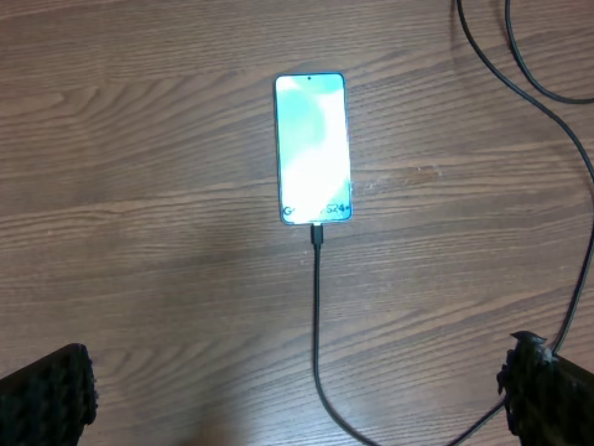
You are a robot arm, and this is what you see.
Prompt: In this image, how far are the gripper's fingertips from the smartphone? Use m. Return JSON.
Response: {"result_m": 0.355}

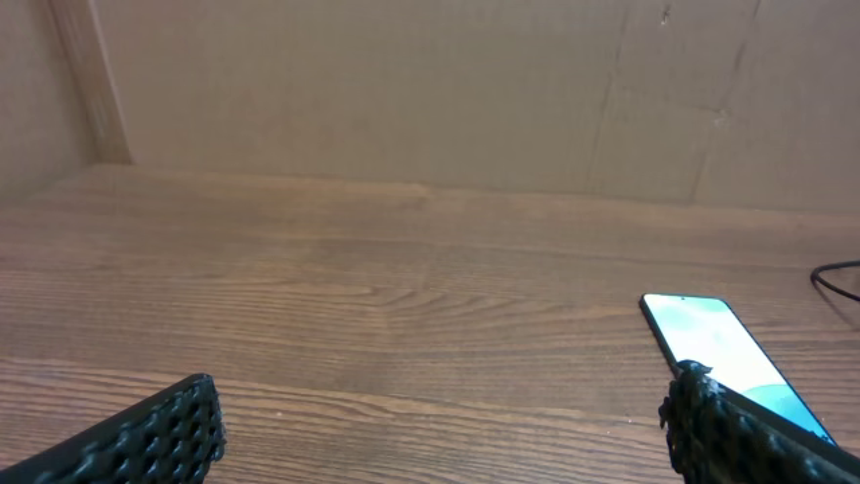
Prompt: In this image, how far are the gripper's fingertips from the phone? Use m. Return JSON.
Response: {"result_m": 0.340}

